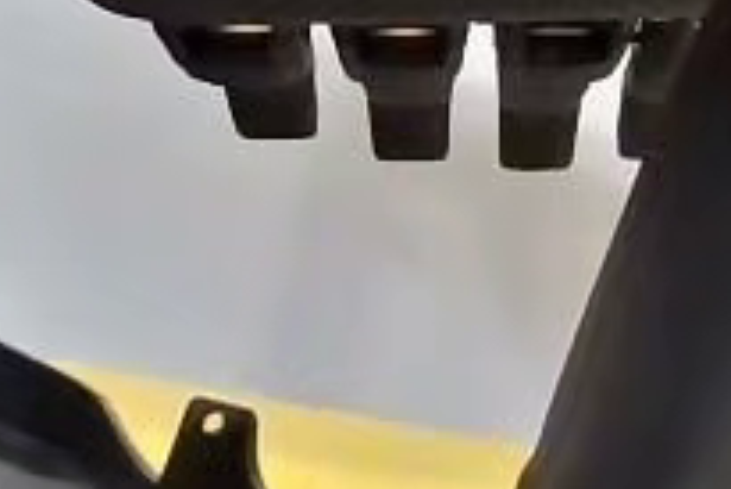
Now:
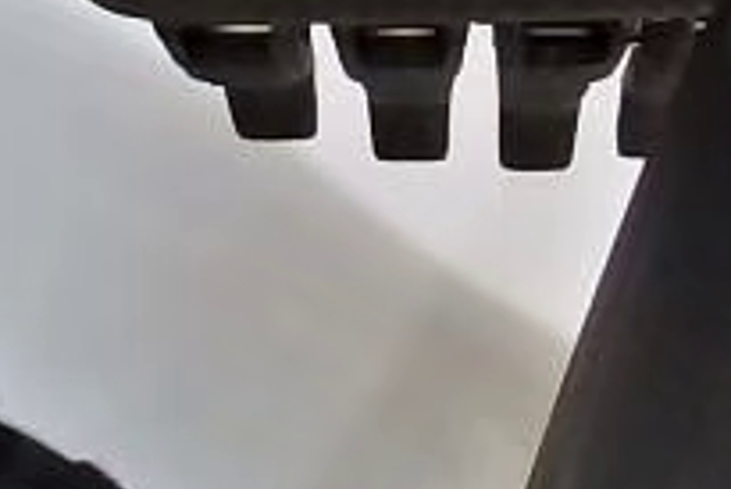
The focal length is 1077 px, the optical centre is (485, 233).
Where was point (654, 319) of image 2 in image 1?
on the gripper
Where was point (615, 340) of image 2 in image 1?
on the gripper
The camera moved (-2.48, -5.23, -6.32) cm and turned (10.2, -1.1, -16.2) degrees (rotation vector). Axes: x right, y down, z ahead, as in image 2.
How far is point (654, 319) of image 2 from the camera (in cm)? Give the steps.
Match in image 1: it moves with the camera, so can't triangulate
Depth by eye ~ 6.7 cm
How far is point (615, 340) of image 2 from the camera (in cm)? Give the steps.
Match in image 1: it moves with the camera, so can't triangulate
Depth by eye ~ 7.0 cm
